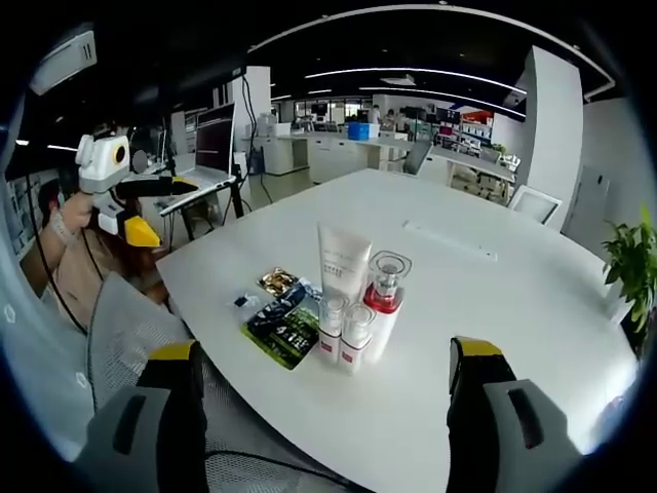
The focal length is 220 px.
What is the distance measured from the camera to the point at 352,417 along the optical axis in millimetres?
201

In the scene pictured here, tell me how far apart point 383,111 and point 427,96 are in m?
1.328

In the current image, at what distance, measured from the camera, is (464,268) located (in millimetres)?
433

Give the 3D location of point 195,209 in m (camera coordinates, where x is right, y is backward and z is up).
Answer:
(-1.413, -2.014, 0.403)

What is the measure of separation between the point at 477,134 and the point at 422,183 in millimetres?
4967

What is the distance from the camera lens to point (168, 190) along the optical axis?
0.820 ft

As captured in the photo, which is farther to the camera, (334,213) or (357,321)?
(334,213)

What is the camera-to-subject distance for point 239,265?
1.498 feet

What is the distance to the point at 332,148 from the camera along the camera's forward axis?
276.8 centimetres

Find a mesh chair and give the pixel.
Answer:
(133, 329)

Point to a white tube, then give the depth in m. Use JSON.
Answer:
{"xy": [342, 263], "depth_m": 0.215}

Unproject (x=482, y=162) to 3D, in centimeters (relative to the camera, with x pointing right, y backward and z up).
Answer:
(209.3, -217.3, 111.5)

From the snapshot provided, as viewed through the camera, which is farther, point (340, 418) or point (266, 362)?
point (266, 362)

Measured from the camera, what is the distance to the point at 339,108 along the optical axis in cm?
483.1

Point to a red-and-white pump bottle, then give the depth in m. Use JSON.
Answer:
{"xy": [382, 297], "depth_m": 0.204}

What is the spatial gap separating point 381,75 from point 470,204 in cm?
536.0

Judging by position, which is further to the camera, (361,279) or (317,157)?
(317,157)

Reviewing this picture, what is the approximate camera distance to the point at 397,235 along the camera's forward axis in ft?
1.828

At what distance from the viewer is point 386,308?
7.97 inches

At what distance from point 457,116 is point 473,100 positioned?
1.242m
